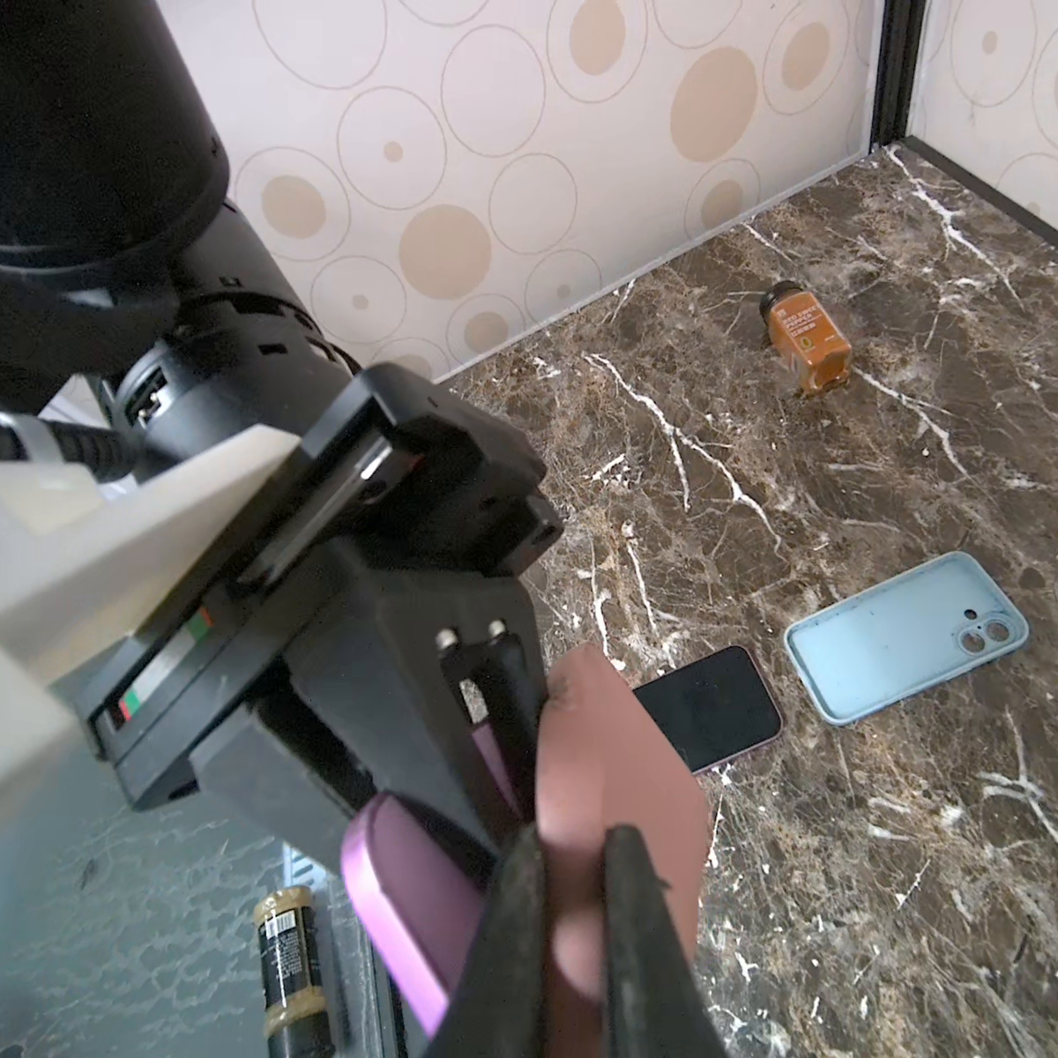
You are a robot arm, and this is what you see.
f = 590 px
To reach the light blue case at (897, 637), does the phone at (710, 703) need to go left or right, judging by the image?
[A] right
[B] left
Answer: A
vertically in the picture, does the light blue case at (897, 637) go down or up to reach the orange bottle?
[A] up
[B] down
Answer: A
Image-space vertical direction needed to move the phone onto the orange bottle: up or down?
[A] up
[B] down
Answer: A
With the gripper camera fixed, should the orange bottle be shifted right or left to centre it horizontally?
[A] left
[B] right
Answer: A
